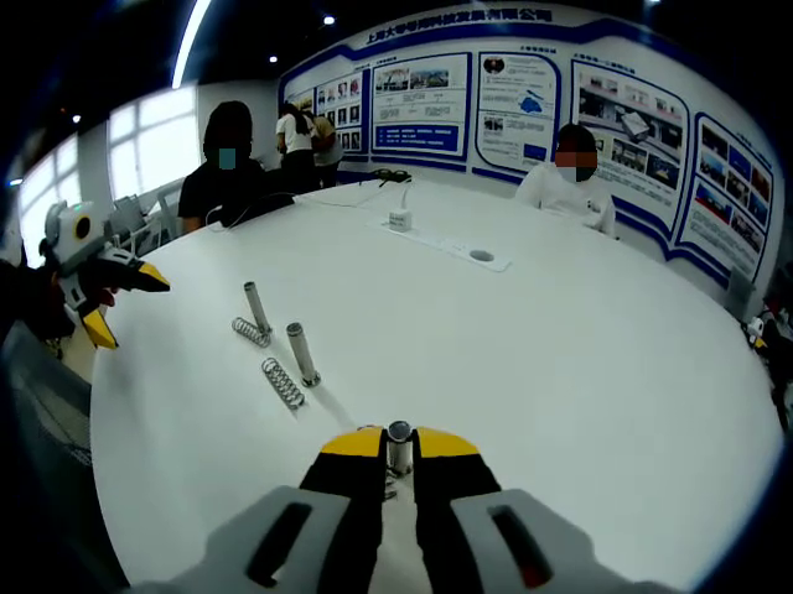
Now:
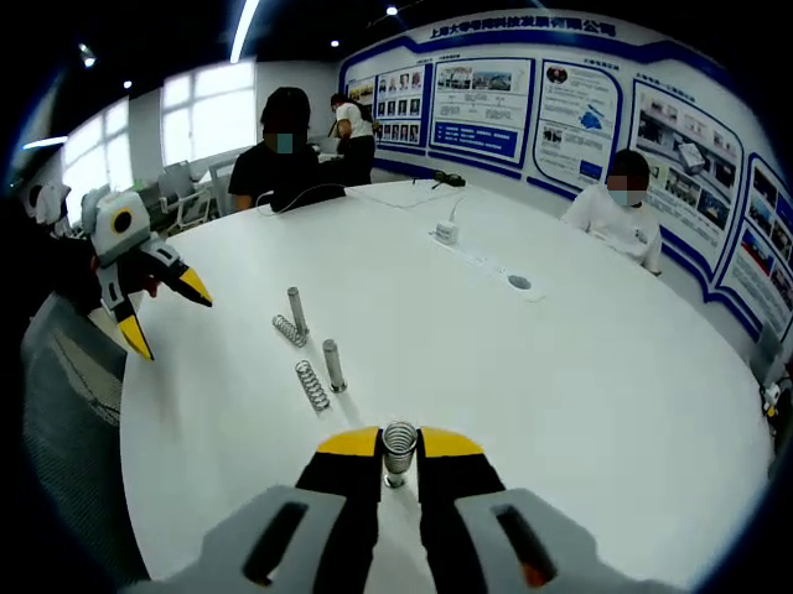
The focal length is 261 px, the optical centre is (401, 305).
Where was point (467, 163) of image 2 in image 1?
[411, 163]
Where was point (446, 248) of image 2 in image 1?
[402, 235]
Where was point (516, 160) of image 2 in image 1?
[459, 153]
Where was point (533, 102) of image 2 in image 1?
[472, 94]
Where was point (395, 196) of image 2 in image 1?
[344, 197]
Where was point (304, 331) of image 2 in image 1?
[266, 330]
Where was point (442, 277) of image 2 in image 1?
[403, 261]
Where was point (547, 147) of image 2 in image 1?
[489, 137]
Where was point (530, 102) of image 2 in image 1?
[469, 94]
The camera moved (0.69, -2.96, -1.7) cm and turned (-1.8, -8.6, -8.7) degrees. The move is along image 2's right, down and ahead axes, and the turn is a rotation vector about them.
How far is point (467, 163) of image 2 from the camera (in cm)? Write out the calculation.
In image 1: (411, 163)
Lens distortion: too large to triangulate
Depth ≈ 228.9 cm
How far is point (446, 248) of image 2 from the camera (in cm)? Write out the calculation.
In image 1: (402, 235)
Lens distortion: small
Corrected for the turn = (402, 235) rotated by (1.8, 8.6, 8.7) degrees = (453, 229)
Disparity in y = 229 − 248 = -19 px
Pixels from centre = 229 − 305 = -76 px
Depth = (focal length × move down − pixels from centre × move ahead) / disparity = (261 × (-2.96) − (-76) × (-1.7)) / (-19) = (-772.56 − 129.2) / (-19) = -901.76 / (-19) = 47.5 cm
